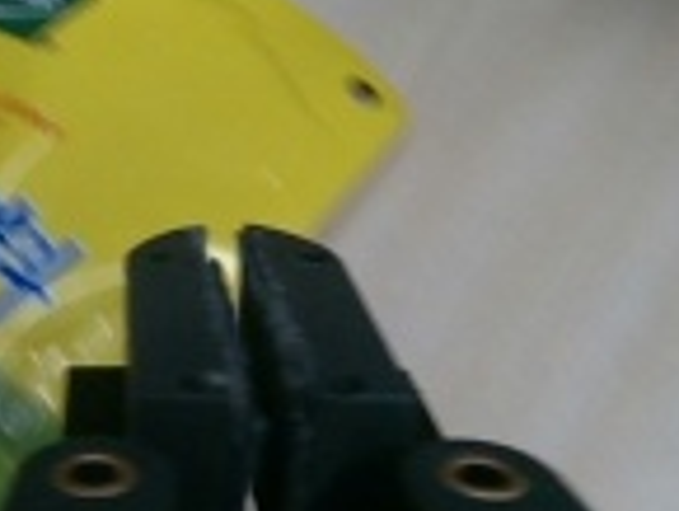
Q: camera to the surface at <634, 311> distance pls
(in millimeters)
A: I'd estimate 203 millimeters.
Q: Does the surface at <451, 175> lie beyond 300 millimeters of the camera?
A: Nope.
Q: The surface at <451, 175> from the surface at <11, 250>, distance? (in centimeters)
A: roughly 9.1 centimeters
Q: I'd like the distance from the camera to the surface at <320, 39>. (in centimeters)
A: It's 21.4 centimeters away.
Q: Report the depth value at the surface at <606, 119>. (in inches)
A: It's 8.9 inches away.
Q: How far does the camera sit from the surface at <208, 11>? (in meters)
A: Around 0.206 meters.
